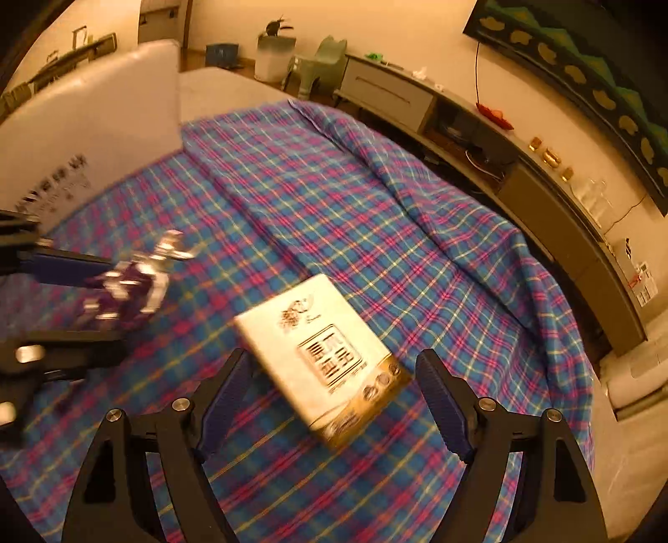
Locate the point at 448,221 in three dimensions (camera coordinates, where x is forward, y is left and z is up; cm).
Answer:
(19.0, -9.4, 5.1)

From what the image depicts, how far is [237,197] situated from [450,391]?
15.5 cm

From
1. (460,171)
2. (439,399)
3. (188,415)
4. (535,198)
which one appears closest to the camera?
(188,415)

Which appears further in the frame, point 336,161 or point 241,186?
point 336,161

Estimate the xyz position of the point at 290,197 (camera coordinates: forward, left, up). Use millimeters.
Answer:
(162, 27, 57)

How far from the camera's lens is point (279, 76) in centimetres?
164.2

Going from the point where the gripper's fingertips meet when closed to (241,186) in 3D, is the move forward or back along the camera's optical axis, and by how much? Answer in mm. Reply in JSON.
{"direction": "forward", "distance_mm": 27}

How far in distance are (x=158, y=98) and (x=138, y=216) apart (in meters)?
0.114

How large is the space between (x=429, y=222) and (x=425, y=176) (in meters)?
0.062

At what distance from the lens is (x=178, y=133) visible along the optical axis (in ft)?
0.587

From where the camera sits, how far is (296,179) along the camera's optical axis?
0.174m

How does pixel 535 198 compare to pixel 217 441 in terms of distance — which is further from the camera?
pixel 535 198

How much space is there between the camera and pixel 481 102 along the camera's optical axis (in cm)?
99.0

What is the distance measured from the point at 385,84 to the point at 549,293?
1.402m

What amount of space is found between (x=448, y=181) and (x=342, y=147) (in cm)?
129.0

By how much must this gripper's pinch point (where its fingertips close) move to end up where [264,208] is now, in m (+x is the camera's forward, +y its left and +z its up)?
(0.022, 0.043, 0.084)

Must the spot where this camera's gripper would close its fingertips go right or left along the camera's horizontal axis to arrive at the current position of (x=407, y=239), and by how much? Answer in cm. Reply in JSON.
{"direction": "right", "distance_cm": 5.1}

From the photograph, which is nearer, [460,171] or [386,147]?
[386,147]

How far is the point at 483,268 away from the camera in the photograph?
17.0 centimetres

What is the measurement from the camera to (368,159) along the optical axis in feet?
0.704

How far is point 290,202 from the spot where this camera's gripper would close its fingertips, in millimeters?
99

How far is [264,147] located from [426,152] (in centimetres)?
140.0

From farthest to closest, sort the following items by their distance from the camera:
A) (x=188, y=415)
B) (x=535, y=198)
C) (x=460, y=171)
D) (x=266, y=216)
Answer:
1. (x=460, y=171)
2. (x=535, y=198)
3. (x=266, y=216)
4. (x=188, y=415)

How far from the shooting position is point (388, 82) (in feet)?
3.367

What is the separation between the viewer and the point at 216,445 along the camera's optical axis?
0.063 m

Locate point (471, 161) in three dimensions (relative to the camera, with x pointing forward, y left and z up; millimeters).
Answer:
(997, -669, 588)

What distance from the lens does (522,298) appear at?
164mm
